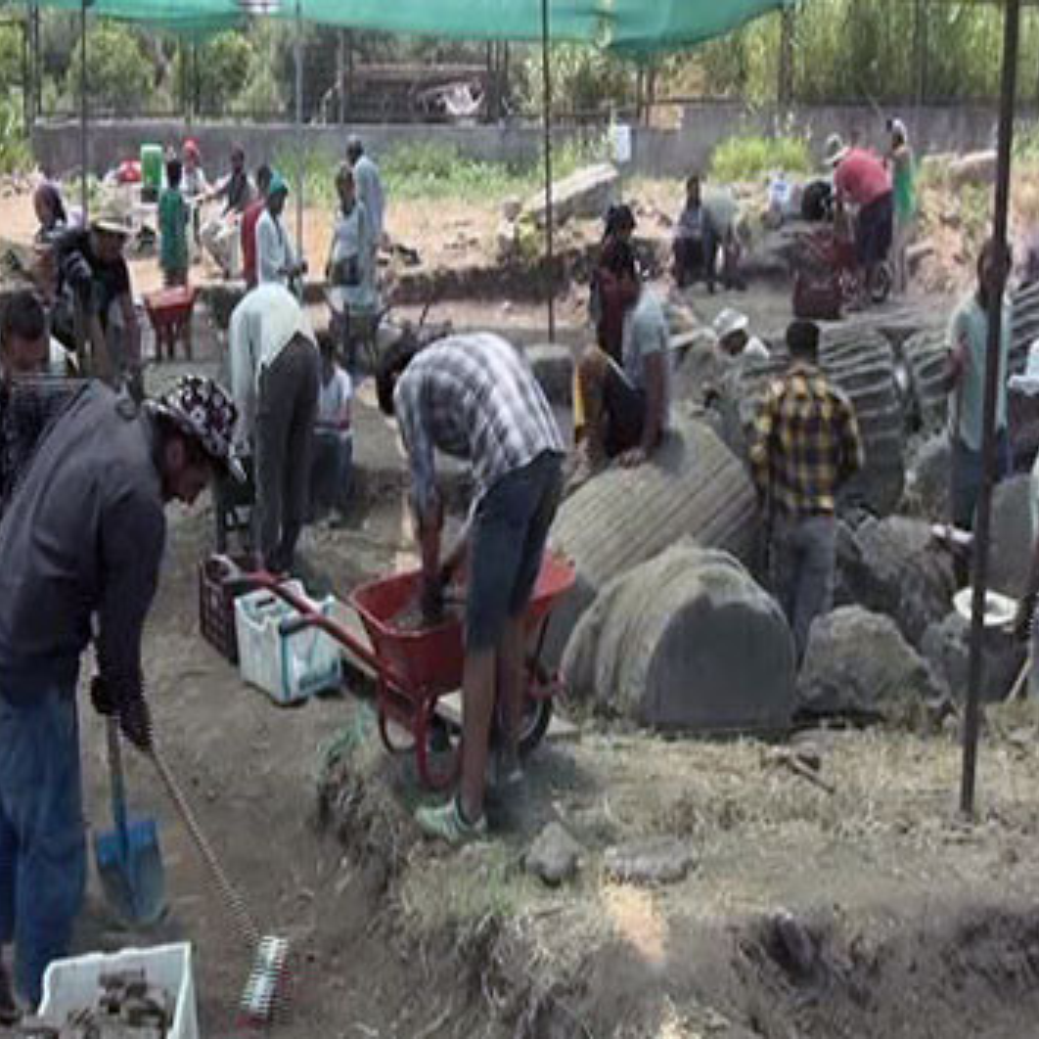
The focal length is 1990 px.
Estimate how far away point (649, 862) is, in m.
5.465
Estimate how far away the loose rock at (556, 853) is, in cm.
549.6
